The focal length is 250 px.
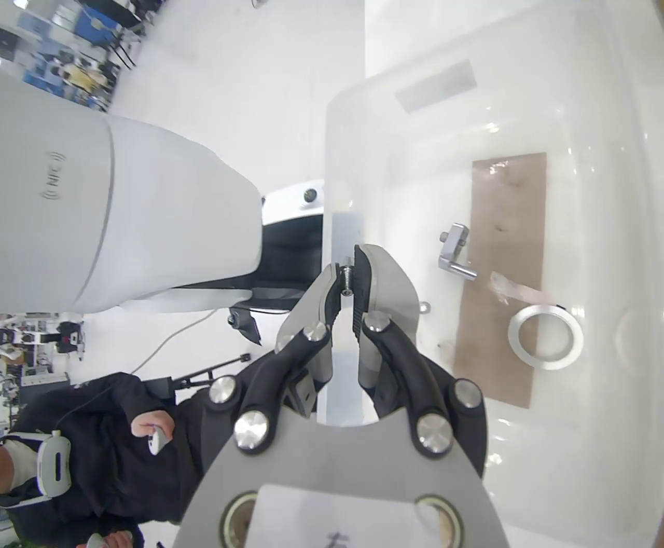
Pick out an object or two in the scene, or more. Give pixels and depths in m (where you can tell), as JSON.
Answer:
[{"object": "small screw", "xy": [345, 283], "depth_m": 0.123}, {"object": "clear bin", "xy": [332, 136]}]

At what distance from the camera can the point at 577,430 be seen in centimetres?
17.8

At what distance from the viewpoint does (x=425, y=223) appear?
0.26 m

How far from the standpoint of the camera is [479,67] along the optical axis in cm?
18.8

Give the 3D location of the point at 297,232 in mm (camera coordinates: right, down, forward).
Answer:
(-138, -87, 802)

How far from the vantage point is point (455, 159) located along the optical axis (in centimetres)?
24.7

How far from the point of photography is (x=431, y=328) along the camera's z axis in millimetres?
245

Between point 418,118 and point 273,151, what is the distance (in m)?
1.40

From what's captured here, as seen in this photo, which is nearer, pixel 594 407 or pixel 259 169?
pixel 594 407

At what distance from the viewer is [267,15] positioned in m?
1.63

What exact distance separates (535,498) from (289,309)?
2.255ft

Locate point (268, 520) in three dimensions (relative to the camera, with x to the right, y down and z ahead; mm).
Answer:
(-14, 49, 42)

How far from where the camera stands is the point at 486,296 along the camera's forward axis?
0.734 ft

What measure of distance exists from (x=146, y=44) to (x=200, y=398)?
408.1cm

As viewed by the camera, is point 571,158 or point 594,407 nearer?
point 594,407

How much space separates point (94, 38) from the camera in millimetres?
2422

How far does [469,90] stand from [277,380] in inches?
10.51

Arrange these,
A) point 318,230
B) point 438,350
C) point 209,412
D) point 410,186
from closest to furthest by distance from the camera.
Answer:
point 209,412 < point 438,350 < point 410,186 < point 318,230
